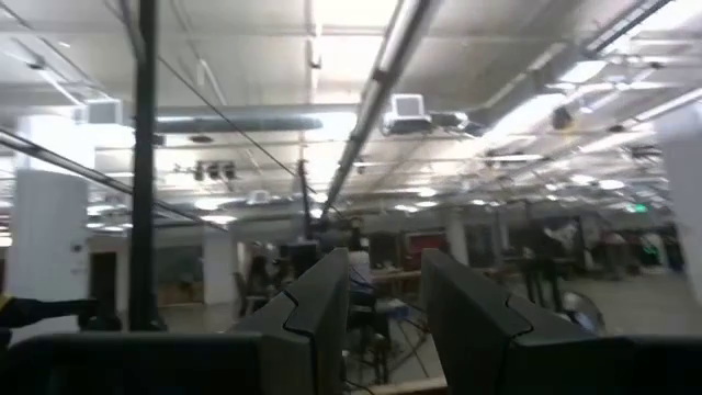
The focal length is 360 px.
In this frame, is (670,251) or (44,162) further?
(670,251)

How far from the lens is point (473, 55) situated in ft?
10.554

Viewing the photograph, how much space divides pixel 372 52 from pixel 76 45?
2347mm

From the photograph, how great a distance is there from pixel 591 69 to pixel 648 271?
2.910 m

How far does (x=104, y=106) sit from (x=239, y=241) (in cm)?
223.3

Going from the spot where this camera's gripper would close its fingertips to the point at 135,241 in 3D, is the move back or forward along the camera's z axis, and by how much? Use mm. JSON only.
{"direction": "forward", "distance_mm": 613}

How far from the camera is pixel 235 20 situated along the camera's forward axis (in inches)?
104.96

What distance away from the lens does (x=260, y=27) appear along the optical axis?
275.2cm

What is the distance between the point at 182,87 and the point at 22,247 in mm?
1947

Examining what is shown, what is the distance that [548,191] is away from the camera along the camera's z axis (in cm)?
482.2

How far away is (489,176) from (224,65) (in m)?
3.615

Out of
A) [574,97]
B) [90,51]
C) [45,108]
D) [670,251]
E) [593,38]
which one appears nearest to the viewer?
[90,51]

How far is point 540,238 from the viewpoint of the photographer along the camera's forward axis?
181.34 inches

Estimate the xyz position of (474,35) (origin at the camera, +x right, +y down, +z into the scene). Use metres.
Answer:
(1.035, -1.393, 3.001)

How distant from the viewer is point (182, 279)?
4530 mm

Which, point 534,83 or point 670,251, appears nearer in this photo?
point 534,83

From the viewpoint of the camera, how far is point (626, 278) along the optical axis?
176.02 inches

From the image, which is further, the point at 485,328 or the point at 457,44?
the point at 457,44

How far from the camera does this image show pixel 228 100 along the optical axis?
138.65 inches

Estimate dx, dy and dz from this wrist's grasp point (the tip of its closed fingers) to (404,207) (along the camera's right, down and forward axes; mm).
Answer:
(684, 95, 4687)

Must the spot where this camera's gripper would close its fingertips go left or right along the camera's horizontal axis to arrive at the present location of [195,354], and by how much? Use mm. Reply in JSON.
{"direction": "left", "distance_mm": 26}

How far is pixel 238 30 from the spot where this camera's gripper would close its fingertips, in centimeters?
310.2

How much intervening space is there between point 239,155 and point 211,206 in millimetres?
959

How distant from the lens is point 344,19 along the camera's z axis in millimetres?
2742

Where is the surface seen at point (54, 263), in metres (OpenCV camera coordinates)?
(-2.668, 0.575, 3.138)

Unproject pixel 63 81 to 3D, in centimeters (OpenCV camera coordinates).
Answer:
(-248.5, -101.0, 301.2)

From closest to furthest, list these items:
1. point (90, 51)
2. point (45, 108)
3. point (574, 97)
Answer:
point (90, 51) → point (45, 108) → point (574, 97)
